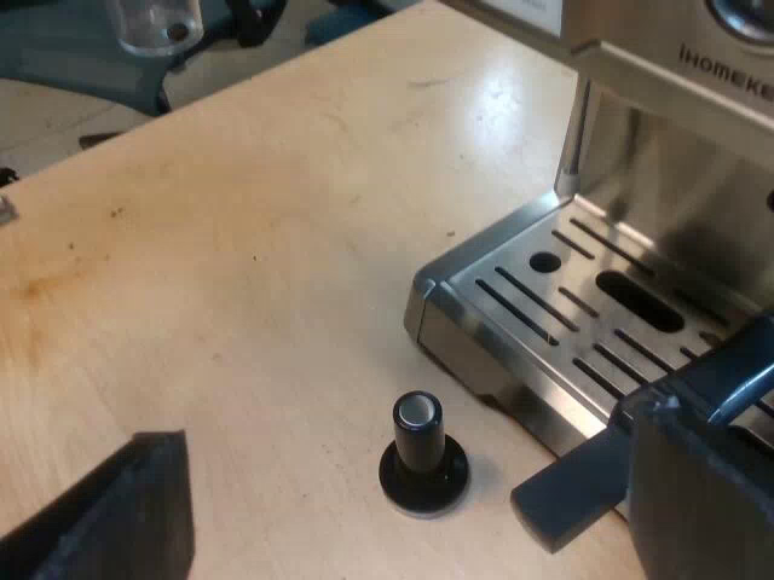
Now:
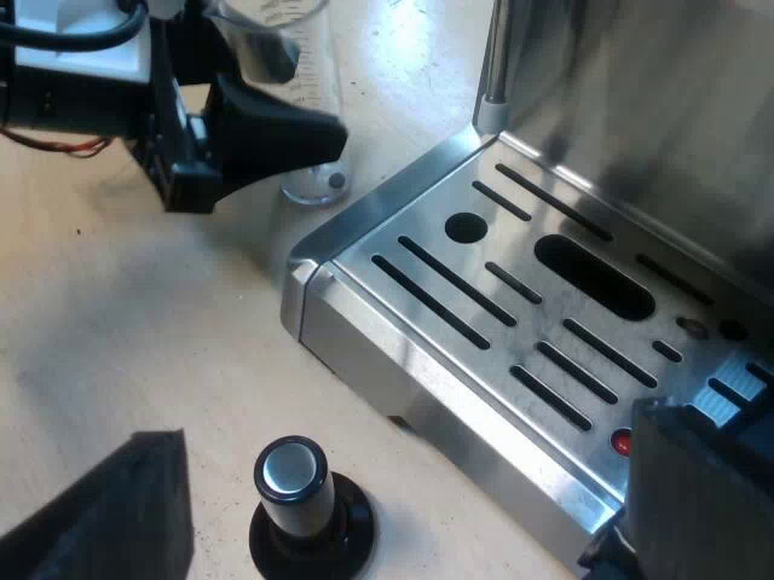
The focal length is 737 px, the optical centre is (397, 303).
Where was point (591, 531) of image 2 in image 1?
hidden
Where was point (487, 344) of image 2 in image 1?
[557, 343]
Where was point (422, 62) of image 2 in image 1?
[515, 141]
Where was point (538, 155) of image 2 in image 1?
[604, 214]
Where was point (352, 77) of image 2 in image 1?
[460, 151]
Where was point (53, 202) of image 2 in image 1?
[236, 236]
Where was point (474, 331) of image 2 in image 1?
[548, 334]
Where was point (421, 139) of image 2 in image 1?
[513, 198]
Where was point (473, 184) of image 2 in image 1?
[552, 232]
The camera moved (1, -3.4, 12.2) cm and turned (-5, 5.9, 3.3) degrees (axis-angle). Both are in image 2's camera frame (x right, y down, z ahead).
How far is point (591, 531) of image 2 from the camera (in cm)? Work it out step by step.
Match in image 1: hidden, so can't triangulate
Estimated depth ~ 25.0 cm
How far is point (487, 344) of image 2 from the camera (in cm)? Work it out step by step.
Match in image 1: (557, 343)
Lens distortion: small
With the camera's turn undone = (557, 343) rotated by (5, -5.9, -3.3) degrees = (479, 272)
Parallax in y = 272 - 344 = -72 px
Pixels from centre = 272 - 303 = -31 px
Depth = (focal length * move down - pixels from centre * move ahead) / parallax = (737 * (-3.4) - (-31) * 12.2) / (-72) = (-2505.8 - (-378.2)) / (-72) = -2127.6 / (-72) = 29.5 cm
